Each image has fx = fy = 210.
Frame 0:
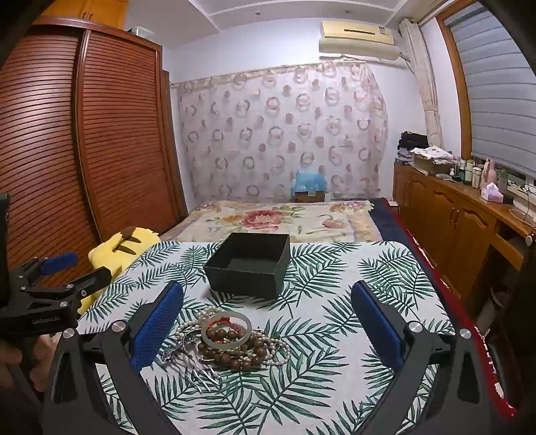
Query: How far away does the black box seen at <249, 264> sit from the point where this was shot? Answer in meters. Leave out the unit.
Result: 0.4
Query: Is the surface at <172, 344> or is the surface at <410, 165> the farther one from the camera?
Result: surface at <410, 165>
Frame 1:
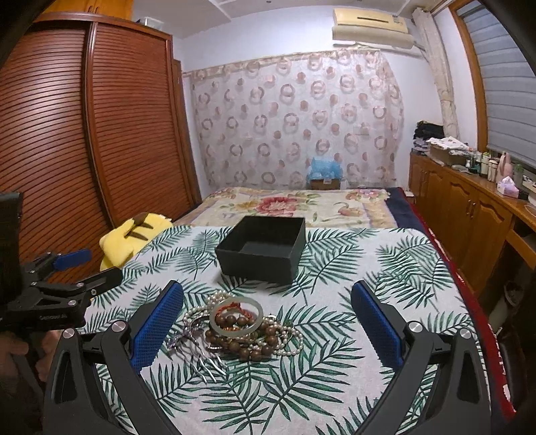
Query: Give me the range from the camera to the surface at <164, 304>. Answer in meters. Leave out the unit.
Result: 0.1
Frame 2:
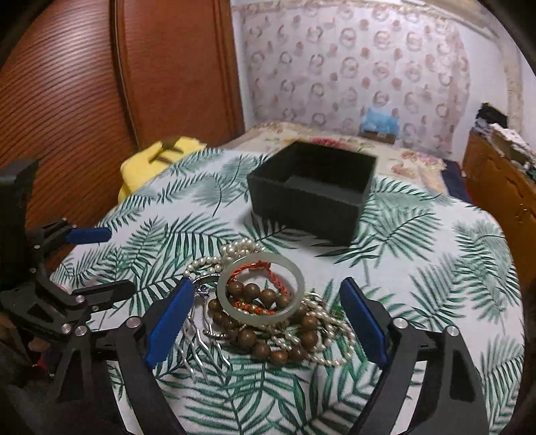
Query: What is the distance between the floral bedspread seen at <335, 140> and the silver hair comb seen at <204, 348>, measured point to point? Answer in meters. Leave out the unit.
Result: 1.3
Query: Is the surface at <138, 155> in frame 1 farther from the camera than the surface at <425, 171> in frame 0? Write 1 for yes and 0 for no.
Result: 0
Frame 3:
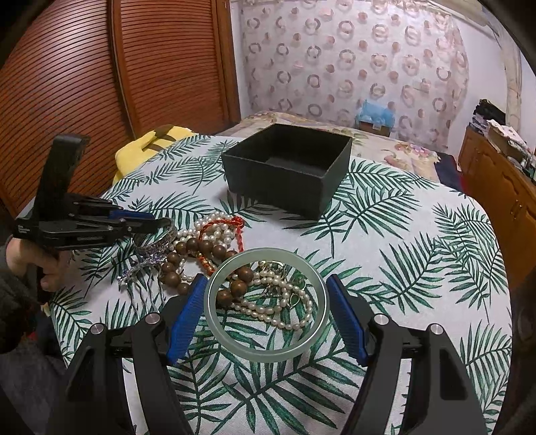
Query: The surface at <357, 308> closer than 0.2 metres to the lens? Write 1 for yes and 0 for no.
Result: 1
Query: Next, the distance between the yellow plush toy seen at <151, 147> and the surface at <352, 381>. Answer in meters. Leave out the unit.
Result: 0.8
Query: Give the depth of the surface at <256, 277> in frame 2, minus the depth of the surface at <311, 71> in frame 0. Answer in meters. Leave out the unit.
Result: -1.5
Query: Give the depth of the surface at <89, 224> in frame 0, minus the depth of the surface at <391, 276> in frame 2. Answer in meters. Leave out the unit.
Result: 0.6
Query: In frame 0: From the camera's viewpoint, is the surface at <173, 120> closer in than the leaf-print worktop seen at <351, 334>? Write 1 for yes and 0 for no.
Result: 0
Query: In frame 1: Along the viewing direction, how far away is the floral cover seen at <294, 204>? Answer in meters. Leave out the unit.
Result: 1.3
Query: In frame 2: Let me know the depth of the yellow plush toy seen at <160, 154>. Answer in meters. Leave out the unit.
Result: 0.7
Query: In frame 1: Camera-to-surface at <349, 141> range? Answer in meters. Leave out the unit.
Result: 1.9
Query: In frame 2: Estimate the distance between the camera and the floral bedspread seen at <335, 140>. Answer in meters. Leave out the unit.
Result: 1.2
